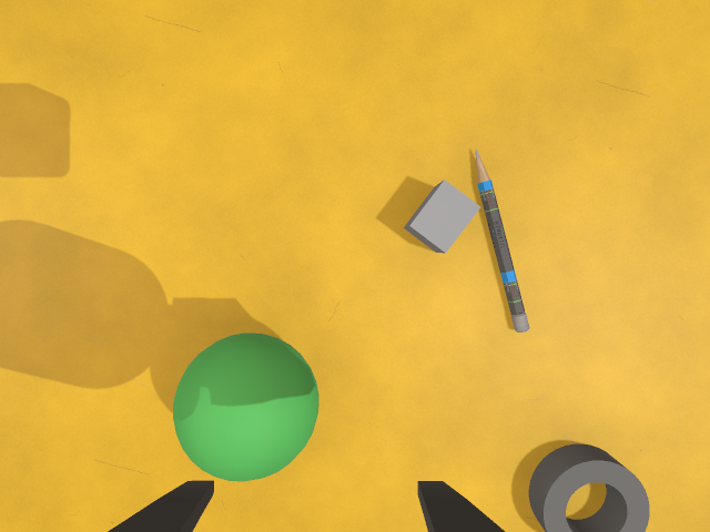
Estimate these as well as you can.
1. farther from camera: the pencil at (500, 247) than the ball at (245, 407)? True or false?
True
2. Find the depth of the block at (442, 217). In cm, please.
21.2
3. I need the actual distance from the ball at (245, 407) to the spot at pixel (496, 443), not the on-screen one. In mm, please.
146
